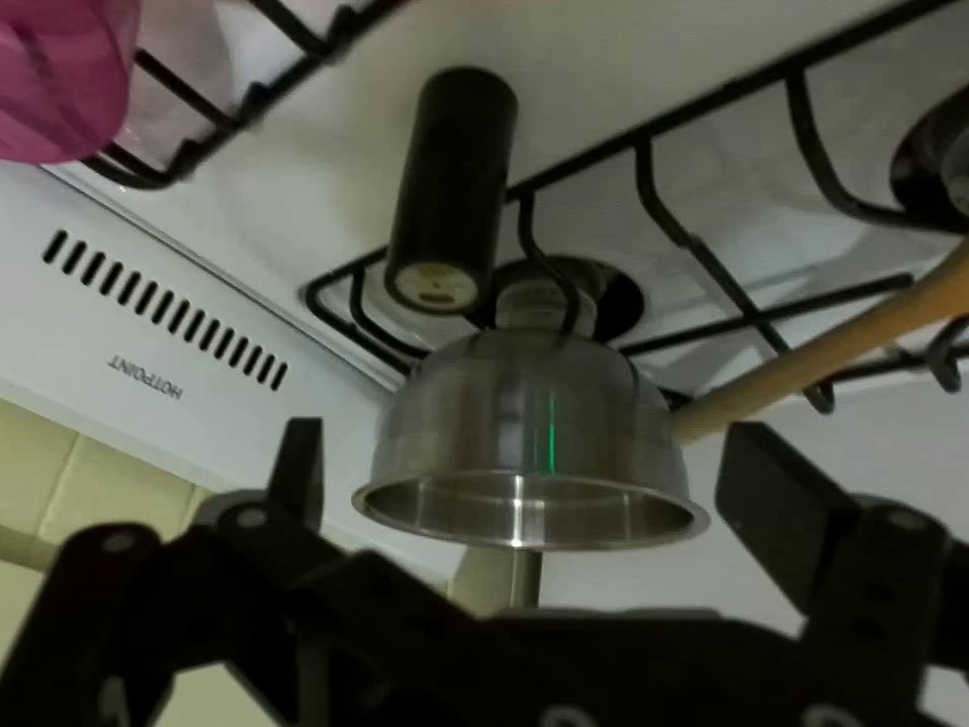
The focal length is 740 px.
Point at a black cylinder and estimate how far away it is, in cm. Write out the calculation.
Pixel: (460, 144)
Opposite edges: (431, 313), (472, 67)
Span in the image = √((472 − 431)² + (313 − 67)²) = 249 px
Physical span ≈ 9.8 cm
Depth = focal length × physical span ÷ span in the image = 740 × 9.8 ÷ 249 = 29.1 cm
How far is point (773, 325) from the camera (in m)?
0.373
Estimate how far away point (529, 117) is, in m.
0.297
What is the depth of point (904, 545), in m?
0.108
